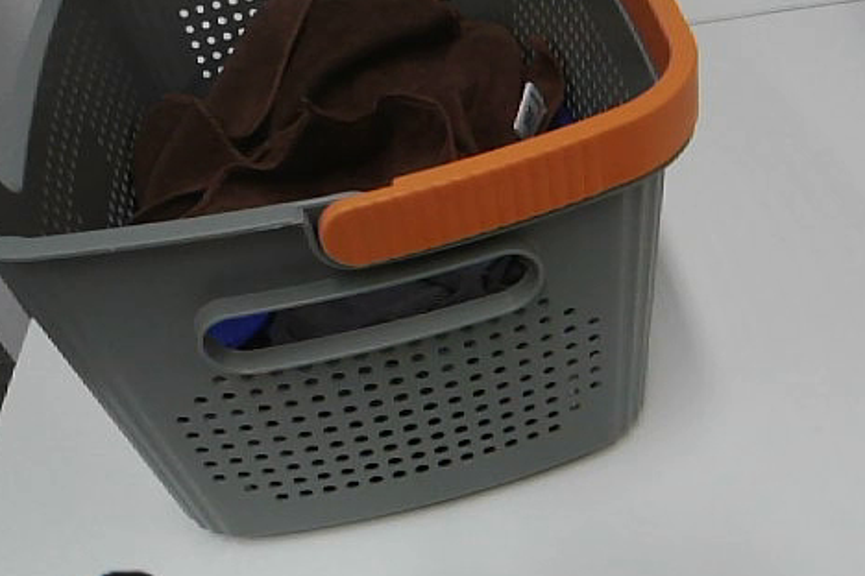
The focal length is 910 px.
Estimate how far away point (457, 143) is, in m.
0.48
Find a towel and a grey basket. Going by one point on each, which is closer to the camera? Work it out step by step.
Towel: at (346, 93), depth ≈ 56.2 cm
Grey basket: at (501, 178), depth ≈ 28.4 cm
Compare the depths: 28.4 < 56.2
Answer: grey basket
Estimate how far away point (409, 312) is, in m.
0.38
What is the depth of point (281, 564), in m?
0.42
